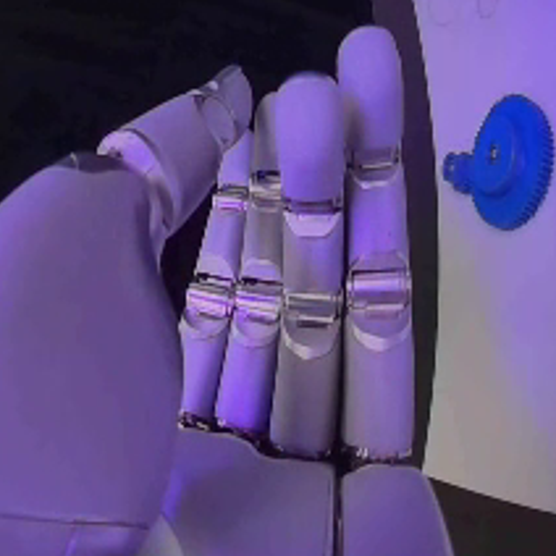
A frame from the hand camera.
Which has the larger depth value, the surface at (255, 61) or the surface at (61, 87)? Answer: surface at (255, 61)
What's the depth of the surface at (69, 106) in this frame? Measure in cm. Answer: 58
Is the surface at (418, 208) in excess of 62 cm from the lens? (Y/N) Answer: N
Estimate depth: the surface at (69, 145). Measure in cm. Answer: 57
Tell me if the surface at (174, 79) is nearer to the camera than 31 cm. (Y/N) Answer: N
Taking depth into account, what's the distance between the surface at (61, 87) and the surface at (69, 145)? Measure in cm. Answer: 12
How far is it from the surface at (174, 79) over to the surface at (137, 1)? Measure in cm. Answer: 21
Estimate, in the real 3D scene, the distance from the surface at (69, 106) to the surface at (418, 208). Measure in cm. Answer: 63
